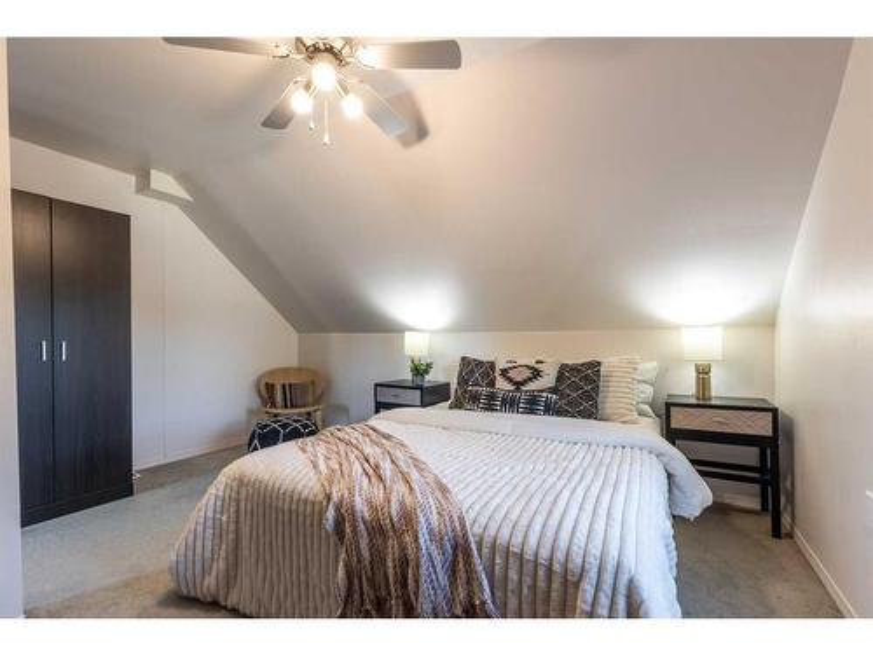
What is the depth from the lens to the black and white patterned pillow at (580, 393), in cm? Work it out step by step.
Edges: (578, 361), (578, 418)
Physical span across the view ≈ 34.1 cm
Span in the image = 418 - 361 = 57 px
Focal length ≈ 440 px
Distance from the camera = focal length * physical span / span in the image = 440 * 34.1 / 57 = 263.2 cm
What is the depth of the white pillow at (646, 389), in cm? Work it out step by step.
Edges: (648, 361), (644, 417)
Physical span across the view ≈ 37.6 cm
Span in the image = sqrt((648 - 644)^2 + (417 - 361)^2) = 56 px
Distance from the camera = focal length * physical span / span in the image = 440 * 37.6 / 56 = 295.4 cm
